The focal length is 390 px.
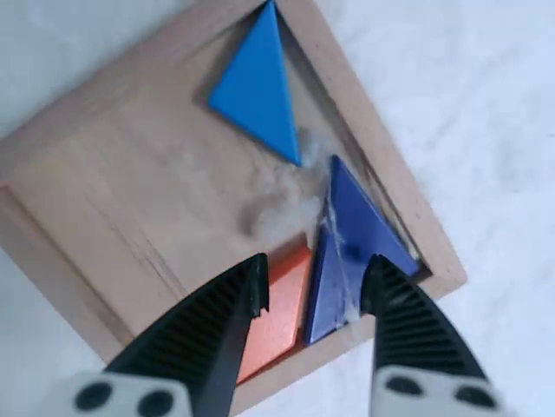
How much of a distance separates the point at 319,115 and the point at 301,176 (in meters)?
0.020

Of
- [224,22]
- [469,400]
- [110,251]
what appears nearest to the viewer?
[469,400]

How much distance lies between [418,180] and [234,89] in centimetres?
6.7

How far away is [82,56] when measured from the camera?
0.371ft

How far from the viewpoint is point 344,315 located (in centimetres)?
13.8

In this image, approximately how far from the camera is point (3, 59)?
0.367 feet

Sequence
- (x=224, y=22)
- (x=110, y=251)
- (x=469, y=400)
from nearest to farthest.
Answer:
(x=469, y=400), (x=224, y=22), (x=110, y=251)

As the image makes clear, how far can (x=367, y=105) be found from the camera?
11.8 centimetres

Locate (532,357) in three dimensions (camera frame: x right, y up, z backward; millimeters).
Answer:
(99, -60, -157)

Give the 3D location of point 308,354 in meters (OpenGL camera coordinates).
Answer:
(0.008, -0.052, -0.141)

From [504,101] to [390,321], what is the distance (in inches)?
3.28

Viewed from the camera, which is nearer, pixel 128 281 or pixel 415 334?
pixel 415 334

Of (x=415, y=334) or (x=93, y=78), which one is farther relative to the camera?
(x=93, y=78)

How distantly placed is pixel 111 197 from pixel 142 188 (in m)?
0.010

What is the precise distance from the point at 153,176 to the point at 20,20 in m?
0.056

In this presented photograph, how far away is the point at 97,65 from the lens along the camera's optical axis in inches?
4.50

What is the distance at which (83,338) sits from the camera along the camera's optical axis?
0.444 ft

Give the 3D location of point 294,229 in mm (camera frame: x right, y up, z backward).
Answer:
(3, -7, -132)

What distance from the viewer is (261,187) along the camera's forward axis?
0.416 ft

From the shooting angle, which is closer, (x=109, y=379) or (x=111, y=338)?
(x=109, y=379)

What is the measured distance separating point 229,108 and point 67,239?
0.068 metres

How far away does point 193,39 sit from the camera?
4.33 inches

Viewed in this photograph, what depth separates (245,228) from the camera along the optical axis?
0.131 m
